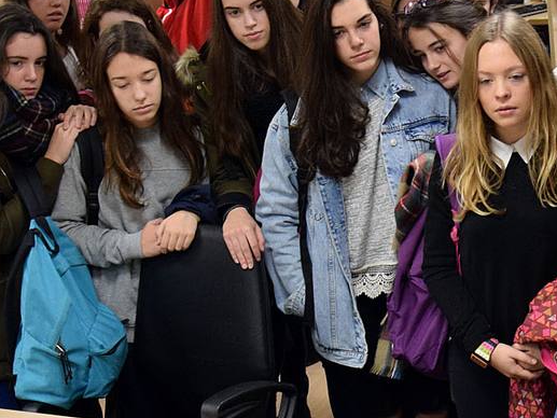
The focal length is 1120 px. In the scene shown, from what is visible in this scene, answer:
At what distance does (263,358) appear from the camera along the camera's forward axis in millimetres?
2773

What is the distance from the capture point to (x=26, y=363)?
2.93 metres

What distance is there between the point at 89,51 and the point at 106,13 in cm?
14

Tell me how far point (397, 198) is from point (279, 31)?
61 centimetres

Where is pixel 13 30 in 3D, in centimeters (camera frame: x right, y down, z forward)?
(-68, -46, 312)

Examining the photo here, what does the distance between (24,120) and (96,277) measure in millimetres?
445

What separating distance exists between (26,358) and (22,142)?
561 millimetres

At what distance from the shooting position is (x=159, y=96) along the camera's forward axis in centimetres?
304

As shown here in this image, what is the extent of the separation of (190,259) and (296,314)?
313 millimetres

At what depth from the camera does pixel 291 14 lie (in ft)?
10.4

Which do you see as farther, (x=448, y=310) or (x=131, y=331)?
(x=131, y=331)

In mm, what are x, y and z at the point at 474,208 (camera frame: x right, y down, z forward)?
(437, -3, 2492)

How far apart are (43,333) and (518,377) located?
1.21m

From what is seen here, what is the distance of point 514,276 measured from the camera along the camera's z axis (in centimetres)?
249

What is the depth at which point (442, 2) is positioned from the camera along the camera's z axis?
2.84 m

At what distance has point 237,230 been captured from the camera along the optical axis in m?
2.84

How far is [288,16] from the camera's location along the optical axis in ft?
10.3

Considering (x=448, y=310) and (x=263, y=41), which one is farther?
(x=263, y=41)

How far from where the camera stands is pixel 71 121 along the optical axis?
3.10 m

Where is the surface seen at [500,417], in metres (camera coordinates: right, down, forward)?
(0.52, 0.49, 2.60)
